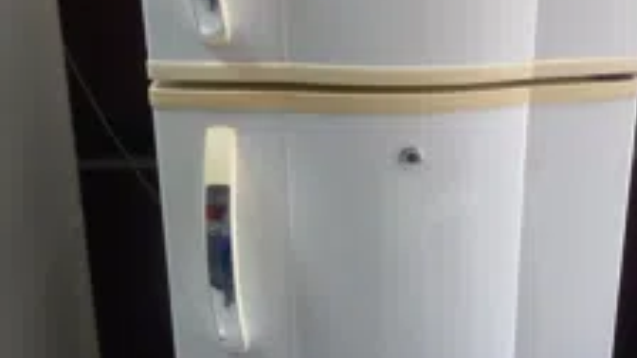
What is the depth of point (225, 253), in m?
0.963
